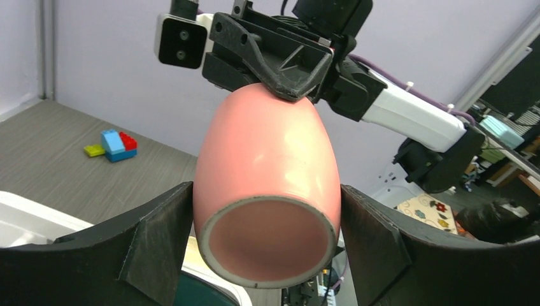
**Question:** What is the distance that the fingertips are from the pink mug? A rough figure will do.
**Answer:** 5 cm.

